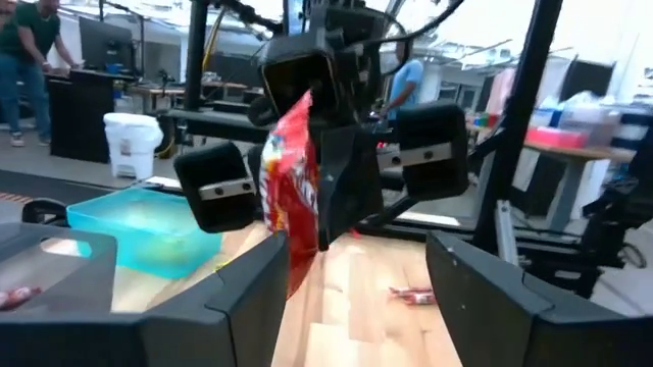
Q: How far are the gripper fingertips from the packet @ (289, 161) in centimetres? Answer in a sentence.
A: From the end effector fingertips to the packet @ (289, 161) it is 3.7 centimetres.
